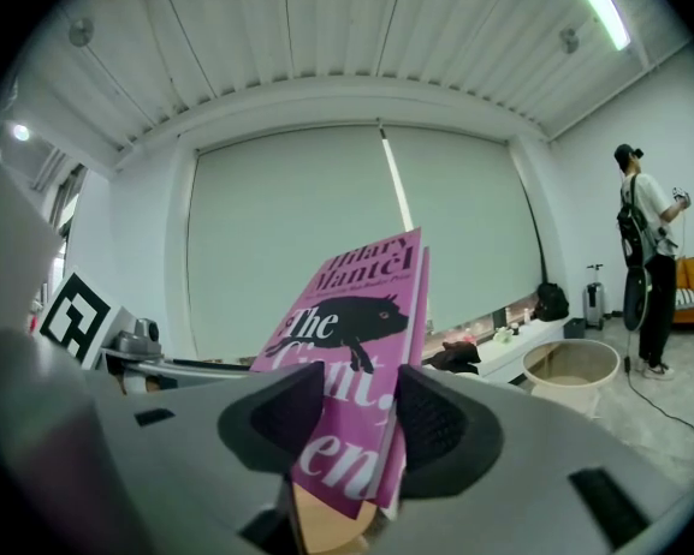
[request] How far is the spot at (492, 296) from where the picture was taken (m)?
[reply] That's 1.26 meters.
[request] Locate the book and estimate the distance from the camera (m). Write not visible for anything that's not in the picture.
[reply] (354, 327), 0.12 meters
